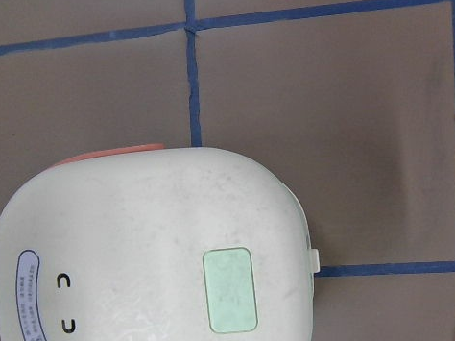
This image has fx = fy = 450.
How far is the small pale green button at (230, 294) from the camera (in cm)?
24.1
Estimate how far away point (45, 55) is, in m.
0.449
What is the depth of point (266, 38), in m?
0.418
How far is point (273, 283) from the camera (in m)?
0.239
